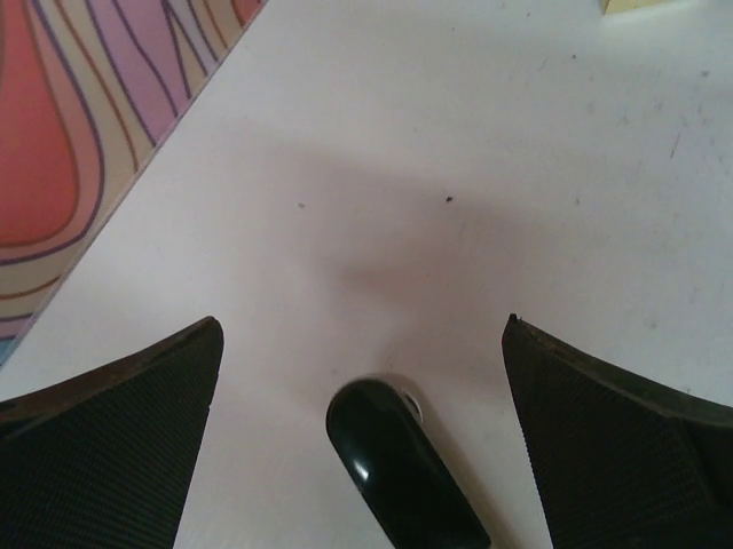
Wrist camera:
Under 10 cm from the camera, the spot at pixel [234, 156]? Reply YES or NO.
NO.
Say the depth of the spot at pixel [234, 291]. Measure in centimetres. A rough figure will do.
Roughly 24 cm from the viewpoint.
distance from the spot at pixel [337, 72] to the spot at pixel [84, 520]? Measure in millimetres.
Roughly 264 mm in a straight line.
